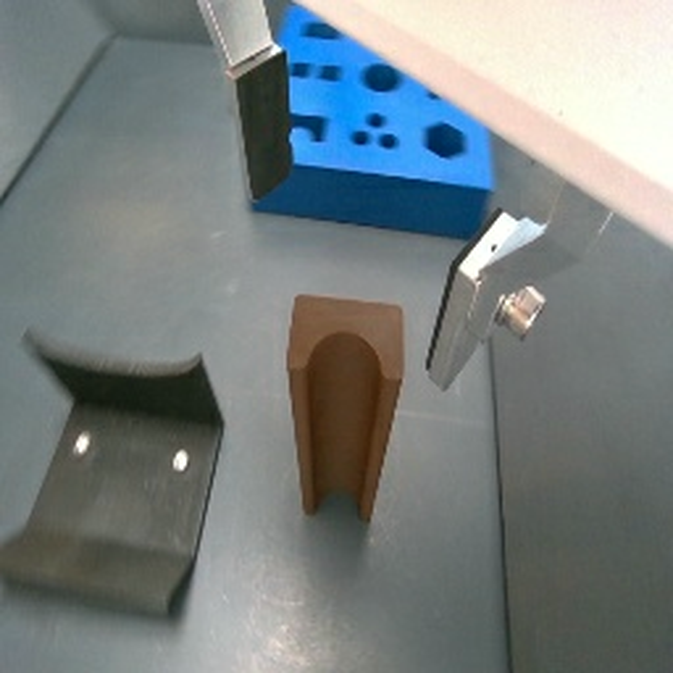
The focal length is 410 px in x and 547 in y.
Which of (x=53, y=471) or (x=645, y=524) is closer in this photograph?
(x=645, y=524)

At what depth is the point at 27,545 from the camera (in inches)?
10.13

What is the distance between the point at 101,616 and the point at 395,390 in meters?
0.229

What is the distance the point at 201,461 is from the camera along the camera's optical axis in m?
0.297

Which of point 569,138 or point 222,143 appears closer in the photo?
point 569,138

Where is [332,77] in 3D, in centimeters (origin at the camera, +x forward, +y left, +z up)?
(45.5, -0.4, 21.7)

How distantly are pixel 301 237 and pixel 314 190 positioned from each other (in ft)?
0.120

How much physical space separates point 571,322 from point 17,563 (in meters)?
0.379

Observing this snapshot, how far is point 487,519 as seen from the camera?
0.941ft

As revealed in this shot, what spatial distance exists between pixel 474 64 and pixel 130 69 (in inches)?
23.21

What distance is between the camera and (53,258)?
0.391m

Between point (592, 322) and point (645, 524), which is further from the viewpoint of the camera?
point (592, 322)

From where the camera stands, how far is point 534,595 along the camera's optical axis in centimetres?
24.6

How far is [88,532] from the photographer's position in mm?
275

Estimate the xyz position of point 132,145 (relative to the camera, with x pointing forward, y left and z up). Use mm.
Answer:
(465, 224, 163)

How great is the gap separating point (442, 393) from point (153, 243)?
0.954ft

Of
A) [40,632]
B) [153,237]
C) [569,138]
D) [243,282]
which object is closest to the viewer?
[569,138]

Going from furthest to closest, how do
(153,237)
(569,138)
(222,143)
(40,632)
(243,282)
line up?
(222,143)
(153,237)
(243,282)
(40,632)
(569,138)

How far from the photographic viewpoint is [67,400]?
326 millimetres

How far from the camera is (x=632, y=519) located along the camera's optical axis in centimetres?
22.2

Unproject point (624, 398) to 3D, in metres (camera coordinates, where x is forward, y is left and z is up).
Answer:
(0.247, -0.180, -0.028)

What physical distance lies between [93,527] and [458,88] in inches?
11.95

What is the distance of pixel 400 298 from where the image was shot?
0.371 m
